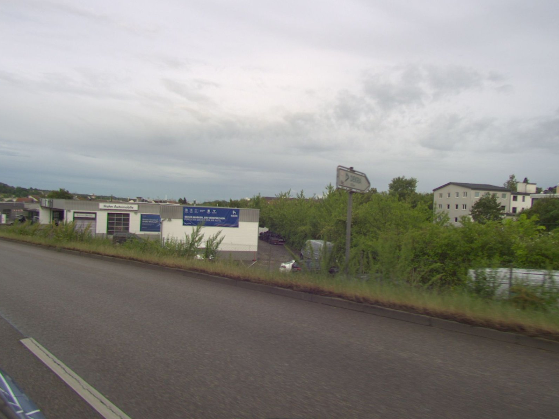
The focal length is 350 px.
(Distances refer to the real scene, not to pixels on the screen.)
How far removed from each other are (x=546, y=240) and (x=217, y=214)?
29.3 m

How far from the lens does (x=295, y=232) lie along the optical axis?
53765 millimetres

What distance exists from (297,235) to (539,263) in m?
38.8

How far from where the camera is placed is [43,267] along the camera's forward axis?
1049 cm

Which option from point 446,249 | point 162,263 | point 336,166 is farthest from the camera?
point 446,249

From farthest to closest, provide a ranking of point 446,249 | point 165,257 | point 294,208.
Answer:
1. point 294,208
2. point 446,249
3. point 165,257

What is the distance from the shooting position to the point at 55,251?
1528cm

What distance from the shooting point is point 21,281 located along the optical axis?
7.98 m

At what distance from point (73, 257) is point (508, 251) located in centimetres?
1834

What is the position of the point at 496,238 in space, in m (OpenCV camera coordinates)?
(10.71, 1.40, 17.16)

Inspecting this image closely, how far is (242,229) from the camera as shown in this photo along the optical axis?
38.5 meters

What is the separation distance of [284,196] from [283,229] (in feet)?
39.0

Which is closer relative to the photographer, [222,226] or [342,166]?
[342,166]

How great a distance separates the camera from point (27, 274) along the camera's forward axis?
30.2 feet

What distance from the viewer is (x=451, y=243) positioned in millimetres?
18413

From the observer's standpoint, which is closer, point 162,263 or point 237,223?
point 162,263

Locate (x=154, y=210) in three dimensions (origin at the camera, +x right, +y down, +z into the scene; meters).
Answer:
(-18.94, 0.06, 52.83)

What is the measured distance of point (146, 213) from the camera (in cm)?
5263

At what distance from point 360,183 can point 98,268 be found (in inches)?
310

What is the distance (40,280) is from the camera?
837 centimetres

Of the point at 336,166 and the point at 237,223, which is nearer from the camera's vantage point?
the point at 336,166

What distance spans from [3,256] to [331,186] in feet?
112

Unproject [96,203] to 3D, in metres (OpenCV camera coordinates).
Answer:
(-26.75, -0.85, 51.08)
